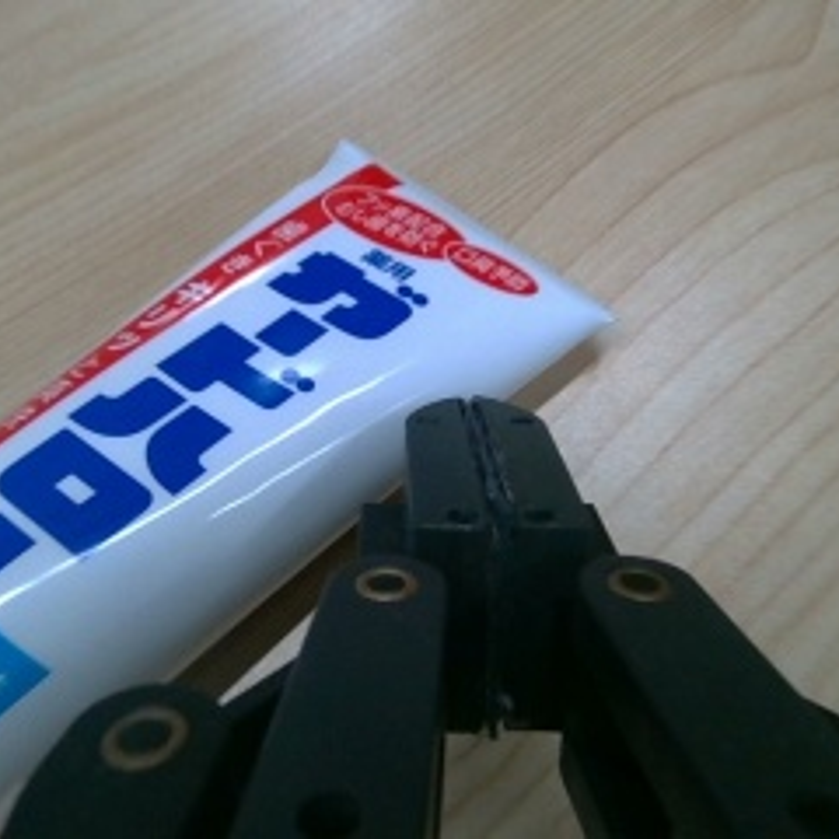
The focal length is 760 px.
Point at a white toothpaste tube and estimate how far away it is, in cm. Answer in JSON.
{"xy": [173, 473], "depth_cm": 10.0}
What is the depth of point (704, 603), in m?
0.07
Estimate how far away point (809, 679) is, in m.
0.11
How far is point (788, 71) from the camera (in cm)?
15.3
